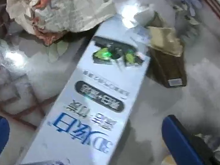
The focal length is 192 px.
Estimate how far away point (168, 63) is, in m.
0.15
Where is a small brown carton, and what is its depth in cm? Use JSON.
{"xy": [168, 61], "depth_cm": 15.1}
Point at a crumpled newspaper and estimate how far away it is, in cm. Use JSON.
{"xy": [65, 2], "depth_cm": 13.9}
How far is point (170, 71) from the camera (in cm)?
16.2
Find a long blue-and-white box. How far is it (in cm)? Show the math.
Pixel: (87, 117)
Edge pixels: (59, 94), (124, 130)
Apparent span = √((124 − 59)² + (130 − 94)²) = 74 px
Physical span ≈ 4.8 cm
Distance from the camera = focal length × physical span / apparent span = 192 × 4.8 / 74 = 12.5 cm
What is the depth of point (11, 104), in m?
0.15
